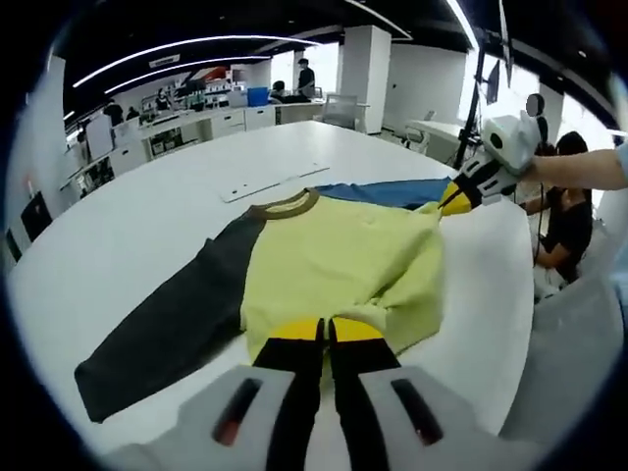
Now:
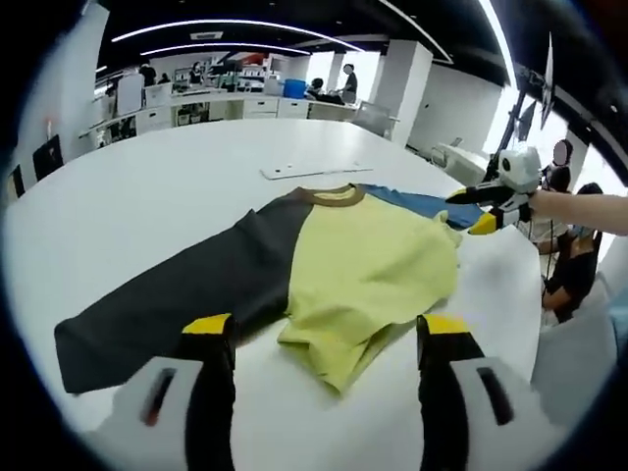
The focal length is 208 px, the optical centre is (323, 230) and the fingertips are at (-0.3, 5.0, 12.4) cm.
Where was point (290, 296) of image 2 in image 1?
[243, 314]
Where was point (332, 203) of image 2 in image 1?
[284, 215]
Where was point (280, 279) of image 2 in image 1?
[234, 299]
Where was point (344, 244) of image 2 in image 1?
[295, 255]
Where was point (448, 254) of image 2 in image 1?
[416, 242]
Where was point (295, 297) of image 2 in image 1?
[247, 314]
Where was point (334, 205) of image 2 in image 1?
[286, 216]
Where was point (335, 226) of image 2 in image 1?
[288, 236]
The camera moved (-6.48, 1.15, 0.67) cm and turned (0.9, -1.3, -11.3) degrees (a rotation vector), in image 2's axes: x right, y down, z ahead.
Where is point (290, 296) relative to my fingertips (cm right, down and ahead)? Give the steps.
Match in image 1: (243, 314)
Lens distortion: too large to triangulate
Estimated depth ≈ 18.4 cm
Right of the camera ≈ -3.0 cm
Down from the camera ≈ 6.2 cm
From the fingertips = (right, down, depth) - fingertips = (-3.0, 6.2, 18.4) - (-0.3, 5.0, 12.4) = (-2.7, 1.2, 6.0) cm
If I closed now, would that point be between the fingertips? no
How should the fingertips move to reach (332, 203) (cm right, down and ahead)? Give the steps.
Match in image 1: (284, 215)
Lens distortion: small
With the camera's turn undone = (284, 215) rotated by (-0.9, 1.3, 11.3) degrees = (292, 211)
Parallax in x = 292 - 332 = -40 px
Pixels from centre = 292 - 323 = -31 px
Depth = (focal length · move right - pixels from centre · move ahead) / parallax = (208 · (-6.48) - (-31) · 0.67) / (-40) = (-1347.84 - (-20.77)) / (-40) = -1327.07 / (-40) = 33.2 cm
Right of the camera = (x - centre x) · depth / focal length = (332 - 323) · 33.2 / 208 = 1.4 cm
Down from the camera = (y - centre y) · depth / focal length = (203 - 230) · 33.2 / 208 = -4.3 cm
From the fingertips = (right, down, depth) - fingertips = (1.4, -4.3, 33.2) - (-0.3, 5.0, 12.4) = (1.7, -9.3, 20.8) cm
If I closed now, would that point be between the fingertips? no
